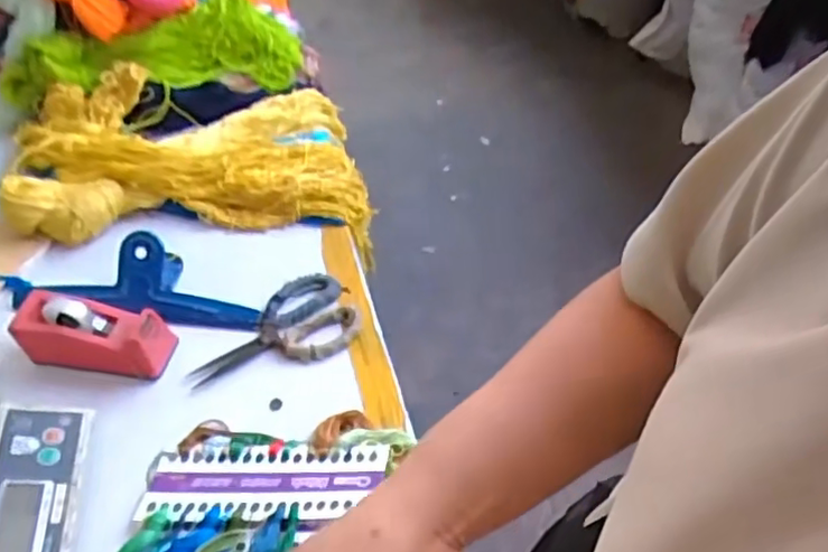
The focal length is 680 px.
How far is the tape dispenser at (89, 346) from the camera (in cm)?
76.0
